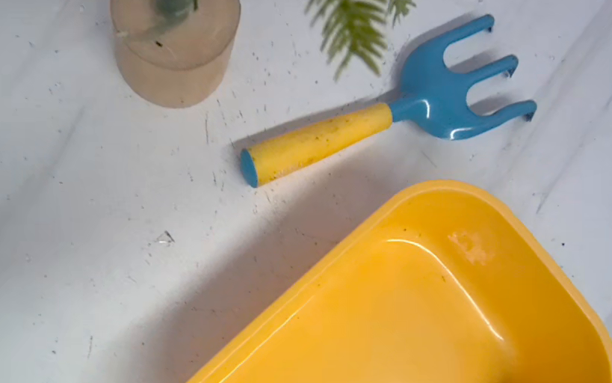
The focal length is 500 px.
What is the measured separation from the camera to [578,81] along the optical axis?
0.437 m

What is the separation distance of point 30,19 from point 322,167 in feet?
0.726

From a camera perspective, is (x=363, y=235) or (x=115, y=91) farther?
(x=115, y=91)

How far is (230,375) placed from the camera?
0.996 ft

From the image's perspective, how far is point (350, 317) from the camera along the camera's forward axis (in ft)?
1.115

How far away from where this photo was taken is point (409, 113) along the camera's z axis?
0.374m

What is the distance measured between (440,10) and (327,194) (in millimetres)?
158

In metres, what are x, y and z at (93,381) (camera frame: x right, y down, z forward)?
(-0.131, 0.109, 0.282)

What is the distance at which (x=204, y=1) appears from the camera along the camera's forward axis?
31.1 cm

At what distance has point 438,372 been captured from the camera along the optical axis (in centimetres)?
34.7

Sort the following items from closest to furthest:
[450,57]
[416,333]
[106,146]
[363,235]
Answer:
[363,235] → [106,146] → [416,333] → [450,57]

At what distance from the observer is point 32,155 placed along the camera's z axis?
308mm

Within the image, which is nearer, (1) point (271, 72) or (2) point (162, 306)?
(2) point (162, 306)

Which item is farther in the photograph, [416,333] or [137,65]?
[416,333]

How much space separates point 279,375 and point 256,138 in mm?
150

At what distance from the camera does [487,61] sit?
42.0 centimetres

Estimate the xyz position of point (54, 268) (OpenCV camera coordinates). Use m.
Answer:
(-0.160, 0.044, 0.293)

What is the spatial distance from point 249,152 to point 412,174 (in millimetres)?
120

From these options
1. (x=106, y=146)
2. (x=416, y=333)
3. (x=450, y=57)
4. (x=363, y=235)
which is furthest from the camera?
(x=450, y=57)

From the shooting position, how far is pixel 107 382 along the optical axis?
28.4 cm

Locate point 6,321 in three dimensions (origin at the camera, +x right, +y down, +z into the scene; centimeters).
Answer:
(-18.6, 7.4, 27.6)

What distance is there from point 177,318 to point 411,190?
6.14 inches

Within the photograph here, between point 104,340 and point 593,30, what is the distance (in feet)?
1.356
